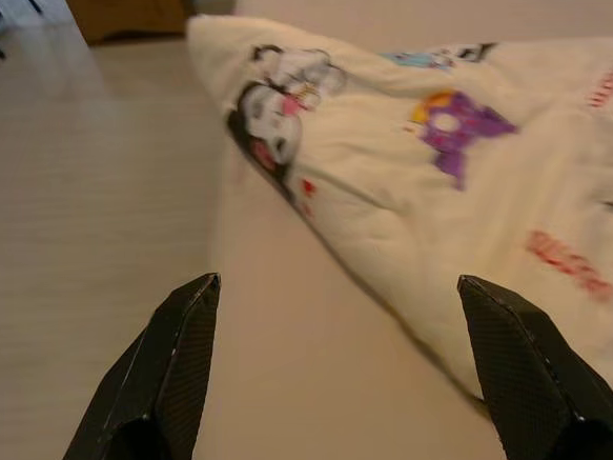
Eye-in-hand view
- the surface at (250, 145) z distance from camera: 60.4 cm.
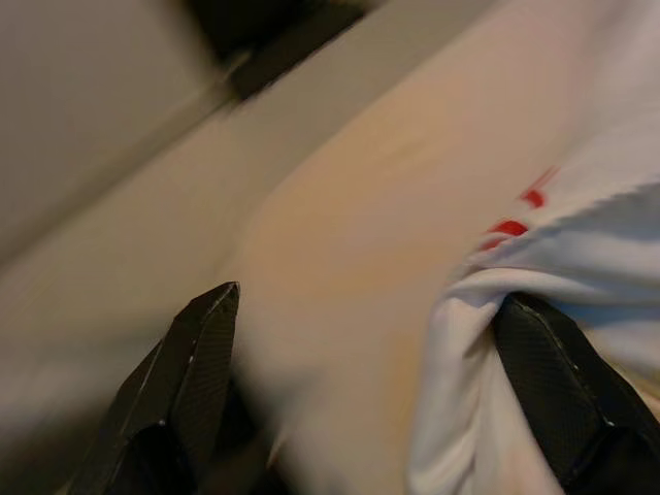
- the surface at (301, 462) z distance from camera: 20.2 cm.
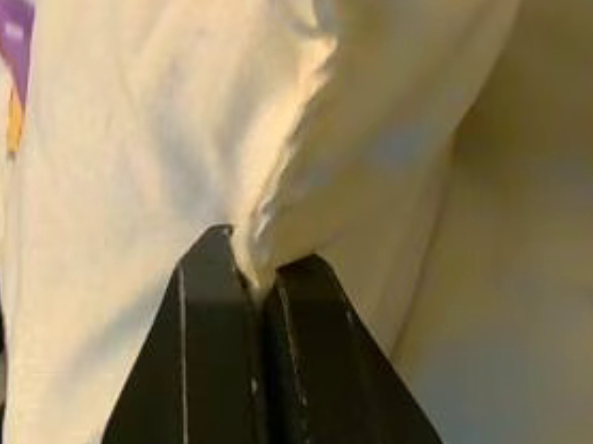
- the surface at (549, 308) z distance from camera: 15.0 cm.
